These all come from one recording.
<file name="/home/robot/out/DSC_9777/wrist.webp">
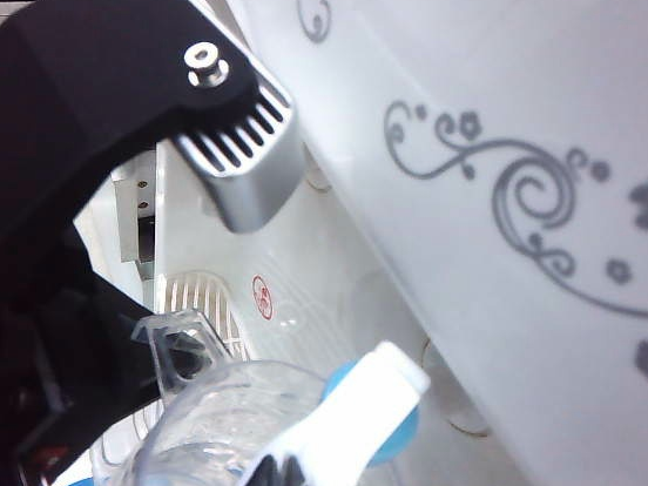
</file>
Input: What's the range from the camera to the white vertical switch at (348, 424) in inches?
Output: Maybe 4.0 inches.
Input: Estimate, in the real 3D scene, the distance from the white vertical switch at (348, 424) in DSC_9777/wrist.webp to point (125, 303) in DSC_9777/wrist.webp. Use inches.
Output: 3.6 inches
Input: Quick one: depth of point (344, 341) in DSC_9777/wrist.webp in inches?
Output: Depth: 8.9 inches.
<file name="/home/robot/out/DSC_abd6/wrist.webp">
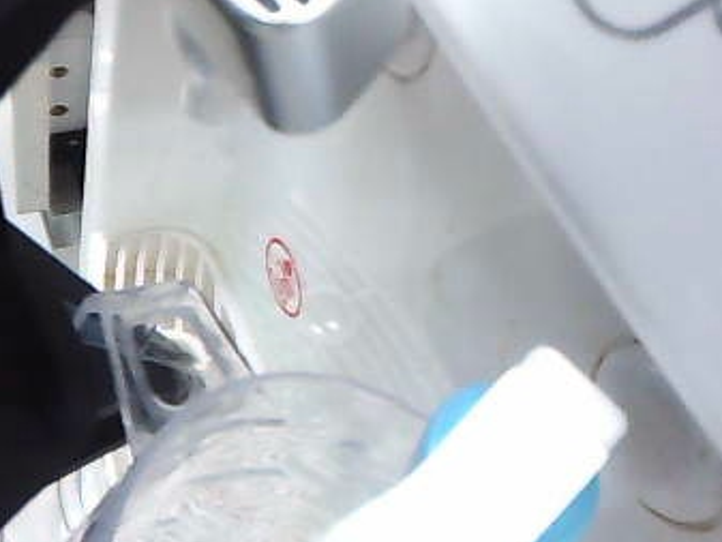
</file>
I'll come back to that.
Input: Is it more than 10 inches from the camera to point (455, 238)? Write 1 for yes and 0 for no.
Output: 0
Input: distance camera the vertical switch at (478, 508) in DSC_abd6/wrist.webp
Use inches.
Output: It's 4.0 inches away.
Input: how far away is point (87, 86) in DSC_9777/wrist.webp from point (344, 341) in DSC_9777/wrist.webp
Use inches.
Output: About 6.2 inches, straight-line.
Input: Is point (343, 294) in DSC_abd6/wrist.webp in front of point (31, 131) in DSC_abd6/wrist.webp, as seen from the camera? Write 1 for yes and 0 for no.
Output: 1
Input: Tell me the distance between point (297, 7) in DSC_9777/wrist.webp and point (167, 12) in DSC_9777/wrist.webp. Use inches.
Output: roughly 1.3 inches
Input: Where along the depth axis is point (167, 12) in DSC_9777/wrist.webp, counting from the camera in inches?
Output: Its depth is about 3.9 inches.
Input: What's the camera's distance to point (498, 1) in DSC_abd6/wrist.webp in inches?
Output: Approximately 4.3 inches.
